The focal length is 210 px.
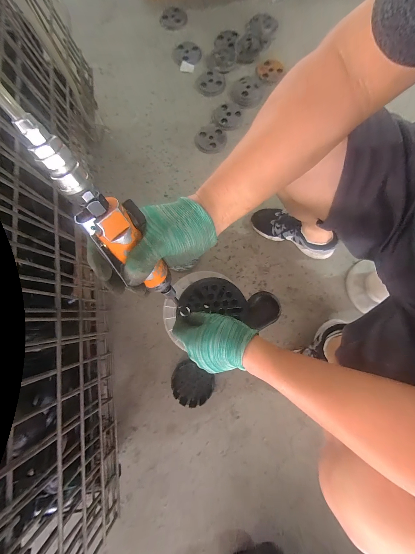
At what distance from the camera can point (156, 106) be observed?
861 mm

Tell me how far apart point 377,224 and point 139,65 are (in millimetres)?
1134

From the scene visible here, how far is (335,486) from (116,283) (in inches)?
13.21

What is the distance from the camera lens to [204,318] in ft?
1.130

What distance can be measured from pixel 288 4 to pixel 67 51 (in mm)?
1002

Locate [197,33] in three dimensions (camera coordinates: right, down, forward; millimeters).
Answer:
(-45, -1123, 952)

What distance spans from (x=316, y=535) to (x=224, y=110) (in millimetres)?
1429

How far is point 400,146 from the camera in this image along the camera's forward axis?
0.293m

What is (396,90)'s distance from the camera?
22.2 cm

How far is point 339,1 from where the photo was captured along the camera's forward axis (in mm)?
882

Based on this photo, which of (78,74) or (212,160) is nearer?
(78,74)

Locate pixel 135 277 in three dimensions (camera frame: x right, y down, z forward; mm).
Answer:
(-75, 1, 216)

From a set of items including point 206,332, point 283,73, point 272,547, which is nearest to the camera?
point 206,332

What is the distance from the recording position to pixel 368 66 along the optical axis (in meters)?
0.207

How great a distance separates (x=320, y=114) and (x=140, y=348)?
709 millimetres

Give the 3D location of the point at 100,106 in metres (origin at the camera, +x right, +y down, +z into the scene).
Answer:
(-0.442, -0.705, 0.855)

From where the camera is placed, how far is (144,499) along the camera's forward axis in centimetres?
59.2

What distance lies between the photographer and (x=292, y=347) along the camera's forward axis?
66.7 cm

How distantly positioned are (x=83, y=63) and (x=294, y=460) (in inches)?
52.34

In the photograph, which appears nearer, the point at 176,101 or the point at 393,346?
the point at 393,346

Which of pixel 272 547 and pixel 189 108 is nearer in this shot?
pixel 272 547

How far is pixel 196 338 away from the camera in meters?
0.310

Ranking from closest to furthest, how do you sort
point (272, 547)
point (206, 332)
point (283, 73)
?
point (206, 332) → point (272, 547) → point (283, 73)
